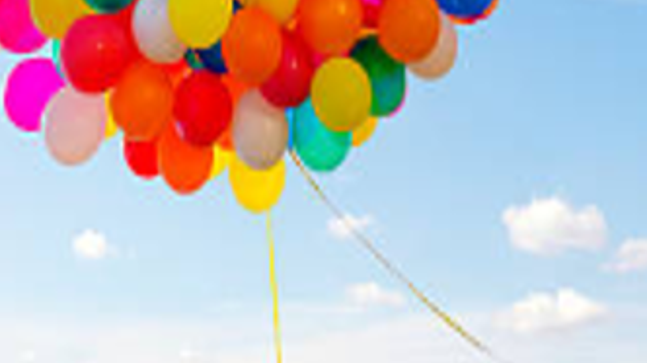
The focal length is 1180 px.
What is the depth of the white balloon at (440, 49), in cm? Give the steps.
Edges: (453, 22), (417, 78)
Physical size: about 36.8 cm
Apparent size = sqrt((453 - 417)^2 + (78 - 22)^2) = 67 px
Depth = focal length * physical size / apparent size = 1180 * 36.8 / 67 = 648.1 cm
